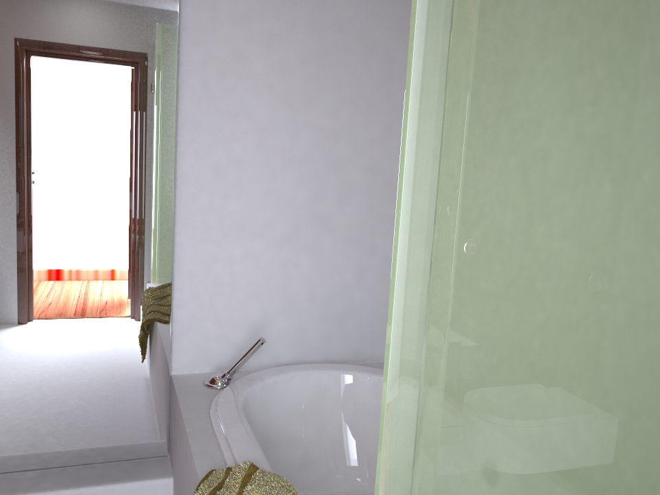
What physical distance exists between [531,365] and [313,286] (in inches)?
80.6

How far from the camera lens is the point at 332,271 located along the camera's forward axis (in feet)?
8.16

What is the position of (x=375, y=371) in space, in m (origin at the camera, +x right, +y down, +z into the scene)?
(0.18, 0.49, 2.40)

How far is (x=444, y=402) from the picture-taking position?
545mm

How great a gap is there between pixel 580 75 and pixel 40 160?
2.02 m

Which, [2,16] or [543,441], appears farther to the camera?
[2,16]

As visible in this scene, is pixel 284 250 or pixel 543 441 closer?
pixel 543 441

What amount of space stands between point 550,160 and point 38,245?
2026 millimetres

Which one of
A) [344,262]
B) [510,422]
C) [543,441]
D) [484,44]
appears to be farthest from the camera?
[344,262]

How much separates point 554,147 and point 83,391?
7.08ft

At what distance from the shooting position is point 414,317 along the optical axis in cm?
58

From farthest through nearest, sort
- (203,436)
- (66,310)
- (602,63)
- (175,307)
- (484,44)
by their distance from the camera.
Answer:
(175,307), (66,310), (203,436), (484,44), (602,63)

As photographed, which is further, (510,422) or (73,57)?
(73,57)

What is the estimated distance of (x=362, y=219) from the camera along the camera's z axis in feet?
8.19

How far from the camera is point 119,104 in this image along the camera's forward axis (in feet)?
6.91

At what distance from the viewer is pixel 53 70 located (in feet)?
6.64

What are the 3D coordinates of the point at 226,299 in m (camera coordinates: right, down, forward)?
(-0.40, 0.20, 2.36)

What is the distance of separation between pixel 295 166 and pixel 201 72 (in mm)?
488

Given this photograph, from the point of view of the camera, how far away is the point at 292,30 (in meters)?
2.29

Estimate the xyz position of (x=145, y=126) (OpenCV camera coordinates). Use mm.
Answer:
(-648, -425, 2145)

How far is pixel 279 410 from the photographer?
7.47ft

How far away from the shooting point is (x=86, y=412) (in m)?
2.22

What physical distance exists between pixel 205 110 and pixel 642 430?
2076 millimetres
